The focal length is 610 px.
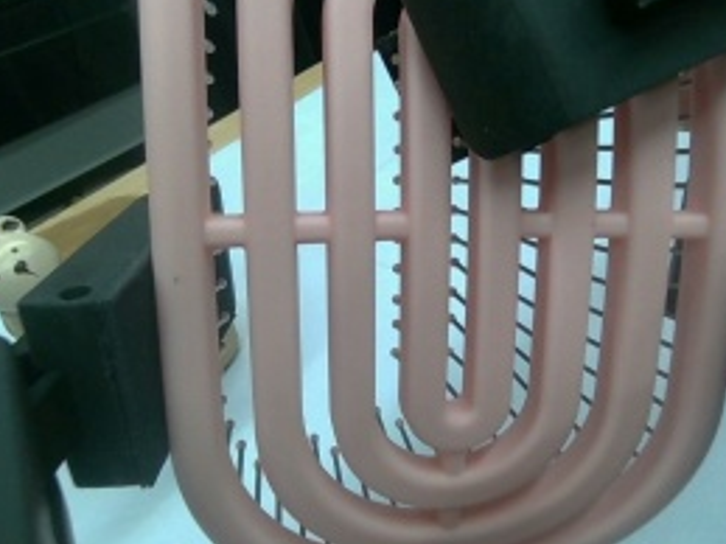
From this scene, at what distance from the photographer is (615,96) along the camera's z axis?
0.064 metres

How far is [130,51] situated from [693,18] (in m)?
1.885

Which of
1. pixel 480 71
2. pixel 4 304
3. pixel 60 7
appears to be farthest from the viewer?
pixel 60 7

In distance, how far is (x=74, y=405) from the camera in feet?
0.223

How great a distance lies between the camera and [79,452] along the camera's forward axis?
0.232ft

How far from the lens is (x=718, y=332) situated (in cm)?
7.2

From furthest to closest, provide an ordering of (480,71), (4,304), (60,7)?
1. (60,7)
2. (4,304)
3. (480,71)

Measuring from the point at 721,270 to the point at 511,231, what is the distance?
0.088 feet

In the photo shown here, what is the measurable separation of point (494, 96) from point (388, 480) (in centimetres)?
4.6

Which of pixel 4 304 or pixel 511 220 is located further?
pixel 4 304

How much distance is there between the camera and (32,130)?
164.4cm

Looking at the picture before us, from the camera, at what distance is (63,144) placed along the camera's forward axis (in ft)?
5.559

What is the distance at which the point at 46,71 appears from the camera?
1.626m

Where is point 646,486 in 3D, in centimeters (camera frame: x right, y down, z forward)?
(3.8, 2.9, 7.8)

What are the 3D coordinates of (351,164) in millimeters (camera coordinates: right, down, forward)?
(-1, -12, 69)

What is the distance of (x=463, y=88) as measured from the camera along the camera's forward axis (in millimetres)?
69

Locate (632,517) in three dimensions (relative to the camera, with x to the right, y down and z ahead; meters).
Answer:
(0.036, 0.033, 0.079)

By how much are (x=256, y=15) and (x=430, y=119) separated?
2.3 cm

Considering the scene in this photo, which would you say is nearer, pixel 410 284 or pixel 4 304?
pixel 410 284

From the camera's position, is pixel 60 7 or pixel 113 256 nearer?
pixel 113 256

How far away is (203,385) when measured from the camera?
0.243 feet

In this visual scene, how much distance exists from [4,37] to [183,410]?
71.03 inches

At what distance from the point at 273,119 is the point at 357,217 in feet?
0.047
